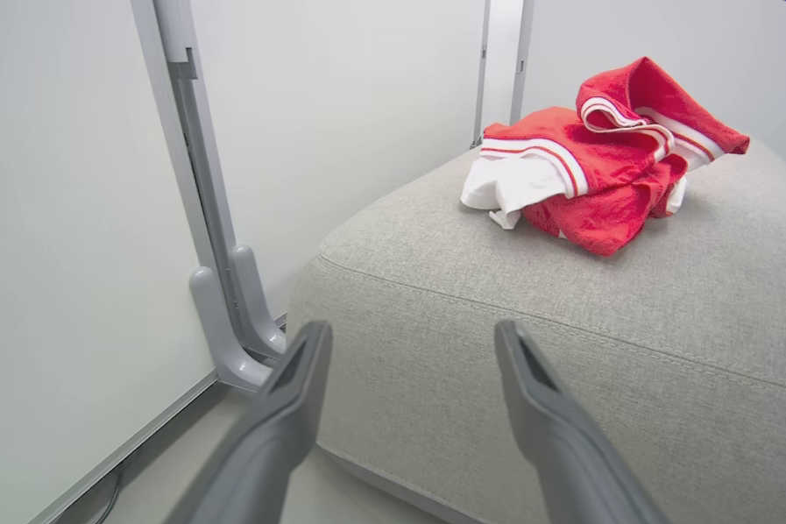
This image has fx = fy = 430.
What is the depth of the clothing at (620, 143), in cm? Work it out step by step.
Real size ≈ 20.3 cm
Edge pixels: (498, 225), (690, 96)
Apparent size = sqrt((690 - 498)^2 + (225 - 96)^2) = 231 px
Depth = focal length * real size / apparent size = 430 * 20.3 / 231 = 37.8 cm
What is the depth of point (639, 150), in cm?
35.4
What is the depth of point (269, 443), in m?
0.075
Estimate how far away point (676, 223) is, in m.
0.392
